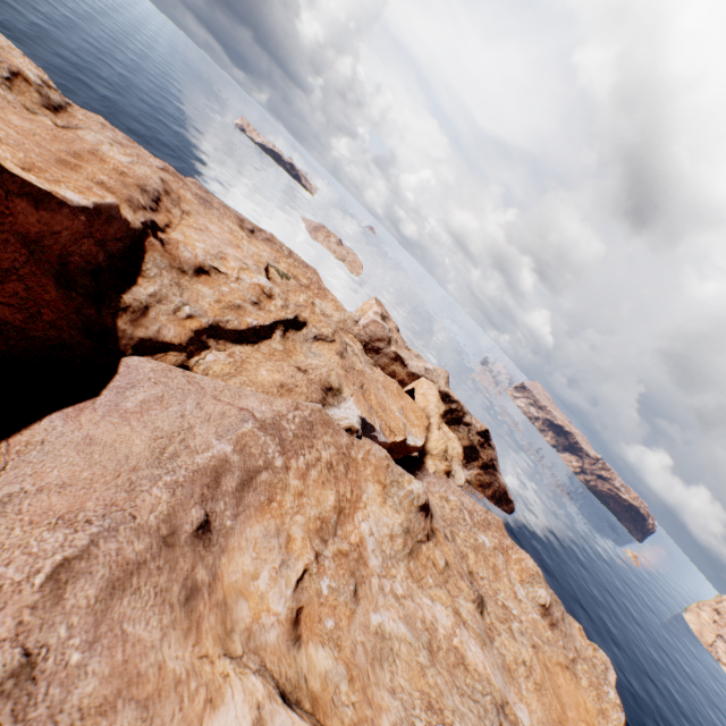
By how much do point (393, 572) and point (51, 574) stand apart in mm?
19185

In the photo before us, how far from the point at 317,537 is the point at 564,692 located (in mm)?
22669

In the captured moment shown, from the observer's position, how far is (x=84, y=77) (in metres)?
72.5

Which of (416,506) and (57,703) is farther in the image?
(416,506)

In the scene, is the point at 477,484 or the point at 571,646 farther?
the point at 477,484

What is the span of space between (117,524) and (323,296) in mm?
56490

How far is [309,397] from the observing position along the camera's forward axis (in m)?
30.8

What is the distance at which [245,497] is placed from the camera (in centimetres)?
1862

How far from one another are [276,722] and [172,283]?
92.7 ft

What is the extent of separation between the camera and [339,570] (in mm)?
21141

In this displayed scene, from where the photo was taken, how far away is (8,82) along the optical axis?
2811 centimetres

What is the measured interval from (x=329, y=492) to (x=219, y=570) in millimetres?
9460

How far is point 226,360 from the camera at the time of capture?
2989 centimetres

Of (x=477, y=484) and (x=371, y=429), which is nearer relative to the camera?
(x=371, y=429)

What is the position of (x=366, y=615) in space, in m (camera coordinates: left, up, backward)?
(-0.22, -14.18, -20.39)

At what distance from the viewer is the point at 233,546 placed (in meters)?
16.9

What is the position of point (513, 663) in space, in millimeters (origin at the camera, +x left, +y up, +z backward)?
(-10533, -21026, -25438)

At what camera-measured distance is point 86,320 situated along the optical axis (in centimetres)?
2067

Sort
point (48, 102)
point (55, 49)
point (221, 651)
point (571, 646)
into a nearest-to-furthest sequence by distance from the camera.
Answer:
1. point (221, 651)
2. point (48, 102)
3. point (571, 646)
4. point (55, 49)

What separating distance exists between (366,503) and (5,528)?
19.9m

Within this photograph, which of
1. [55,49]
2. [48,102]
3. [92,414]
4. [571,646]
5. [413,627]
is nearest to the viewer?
[92,414]

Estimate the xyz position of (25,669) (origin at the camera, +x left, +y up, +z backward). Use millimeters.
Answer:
(8825, -8024, -9492)

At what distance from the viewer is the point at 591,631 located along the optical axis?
221 feet
